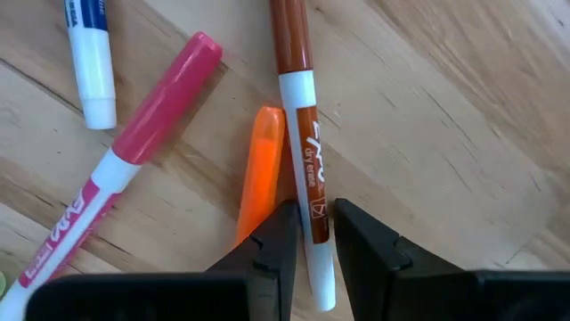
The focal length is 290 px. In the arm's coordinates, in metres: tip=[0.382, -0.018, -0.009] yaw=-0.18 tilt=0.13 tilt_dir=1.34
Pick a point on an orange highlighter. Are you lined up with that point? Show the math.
Orange highlighter: at (258, 169)
Spot straight below the gripper: (317, 209)
Gap right in the image ≈ -0.021 m
Gap up in the image ≈ 0.019 m
Image right, in the arm's axes = (cos(yaw), sin(yaw)) = (cos(-0.18), sin(-0.18)) = (0.984, -0.179)
Image up, in the arm's axes = (-sin(yaw), cos(yaw)) = (0.179, 0.984)
Move = gap right × image right + gap up × image up = -0.021 × (0.984, -0.179) + 0.019 × (0.179, 0.984) = (-0.017, 0.022) m
New position = tip + move = (0.382, -0.018) + (-0.017, 0.022) = (0.365, 0.004) m
Distance to move = √((-0.017)² + 0.022²) = 0.028 m
Lined up (within 0.02 m)? 0.028 ≥ 0.02, so no
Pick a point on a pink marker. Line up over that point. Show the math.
Pink marker: at (142, 144)
Spot straight below the gripper: (317, 209)
Gap right in the image ≈ -0.059 m
Gap up in the image ≈ 0.027 m
Image right, in the arm's axes = (cos(yaw), sin(yaw)) = (cos(-0.18), sin(-0.18)) = (0.984, -0.179)
Image up, in the arm's axes = (-sin(yaw), cos(yaw)) = (0.179, 0.984)
Move = gap right × image right + gap up × image up = -0.059 × (0.984, -0.179) + 0.027 × (0.179, 0.984) = (-0.053, 0.037) m
New position = tip + move = (0.382, -0.018) + (-0.053, 0.037) = (0.329, 0.019) m
Distance to move = √((-0.053)² + 0.037²) = 0.065 m
Lined up before the move (within 0.02 m)? 0.065 ≥ 0.02, so no
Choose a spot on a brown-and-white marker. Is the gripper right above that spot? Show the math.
Brown-and-white marker: at (298, 98)
Spot straight below the gripper: (317, 209)
Gap right in the image ≈ -0.009 m
Gap up in the image ≈ 0.041 m
Image right, in the arm's axes = (cos(yaw), sin(yaw)) = (cos(-0.18), sin(-0.18)) = (0.984, -0.179)
Image up, in the arm's axes = (-sin(yaw), cos(yaw)) = (0.179, 0.984)
Move = gap right × image right + gap up × image up = -0.009 × (0.984, -0.179) + 0.041 × (0.179, 0.984) = (-0.002, 0.042) m
New position = tip + move = (0.382, -0.018) + (-0.002, 0.042) = (0.380, 0.024) m
Distance to move = √((-0.002)² + 0.042²) = 0.042 m
Lined up (within 0.02 m)? 0.042 ≥ 0.02, so no
